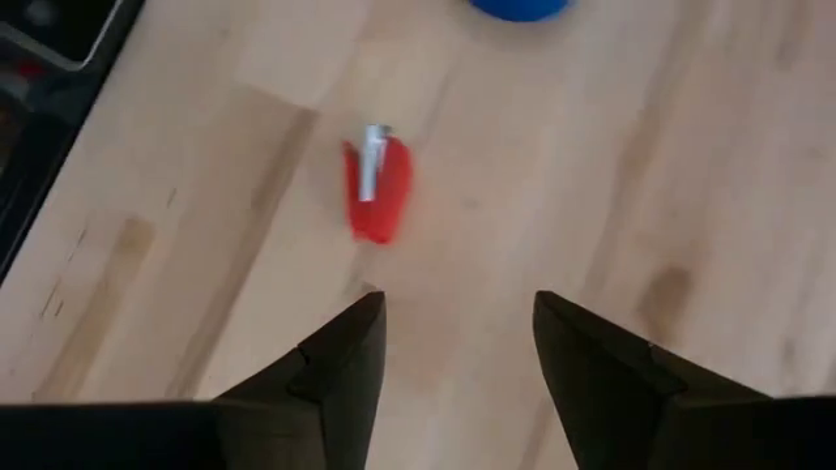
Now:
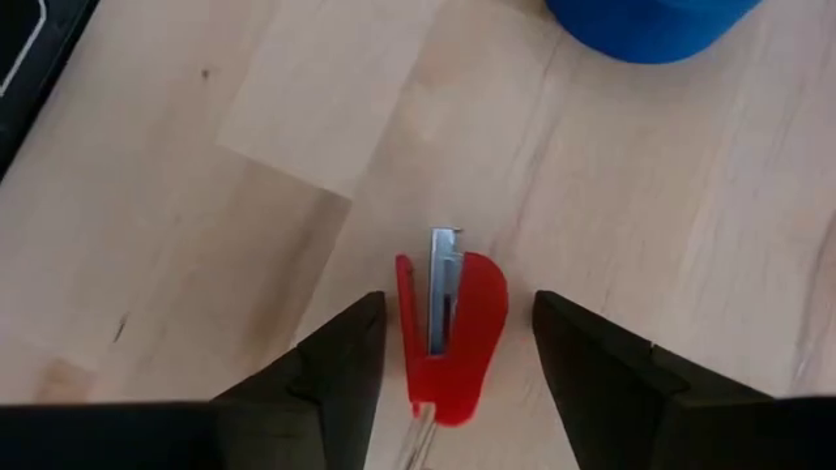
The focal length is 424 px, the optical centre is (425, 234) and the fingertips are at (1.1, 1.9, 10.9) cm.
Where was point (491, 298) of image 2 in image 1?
[405, 169]
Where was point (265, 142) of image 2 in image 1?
[263, 78]
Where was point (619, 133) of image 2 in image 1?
[503, 71]
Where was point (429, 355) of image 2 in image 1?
[362, 199]
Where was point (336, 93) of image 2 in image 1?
[311, 44]
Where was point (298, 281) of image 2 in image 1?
[283, 170]
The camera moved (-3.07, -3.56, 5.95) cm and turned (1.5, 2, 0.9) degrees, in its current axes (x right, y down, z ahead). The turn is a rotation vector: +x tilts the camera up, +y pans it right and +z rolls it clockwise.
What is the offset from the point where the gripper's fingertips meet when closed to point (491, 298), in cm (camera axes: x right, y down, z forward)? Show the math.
In image 1: (405, 169)
Lens distortion: small
With the camera's turn undone = (405, 169) rotated by (-1.5, -2, -0.9) degrees = (389, 181)
Disparity in y = 181 − 298 = -117 px
Pixels from centre = 181 − 234 = -53 px
Depth = (focal length × move down − pixels from centre × move ahead) ÷ disparity = (424 × (-3.56) − (-53) × 5.95) ÷ (-117) = (-1509.44 − (-315.35)) ÷ (-117) = -1194.09 ÷ (-117) = 10.2 cm
Right of the camera = (x − centre x) × depth ÷ focal length = (491 − 425) × 10.2 ÷ 424 = 1.6 cm
Down from the camera = (y − centre y) × depth ÷ focal length = (298 − 234) × 10.2 ÷ 424 = 1.5 cm
From the fingertips = (right, down, depth) − fingertips = (1.6, 1.5, 10.2) − (1.1, 1.9, 10.9) = (0.5, -0.4, -0.7) cm
Is that point where the fingertips would close? yes
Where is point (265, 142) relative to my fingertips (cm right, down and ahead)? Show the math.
In image 1: (263, 78)
Lens distortion: small
With the camera's turn undone = (263, 78) rotated by (-1.5, -2, -0.9) degrees = (245, 91)
Disparity in y = 91 − 142 = -51 px
Pixels from centre = 91 − 234 = -143 px
Depth = (focal length × move down − pixels from centre × move ahead) ÷ disparity = (424 × (-3.56) − (-143) × 5.95) ÷ (-51) = (-1509.44 − (-850.85)) ÷ (-51) = -658.59 ÷ (-51) = 12.9 cm
Right of the camera = (x − centre x) × depth ÷ focal length = (265 − 425) × 12.9 ÷ 424 = -4.9 cm
Down from the camera = (y − centre y) × depth ÷ focal length = (142 − 234) × 12.9 ÷ 424 = -2.8 cm
From the fingertips = (right, down, depth) − fingertips = (-4.9, -2.8, 12.9) − (1.1, 1.9, 10.9) = (-6.0, -4.7, 2.0) cm
Is that point where the fingertips would close? no
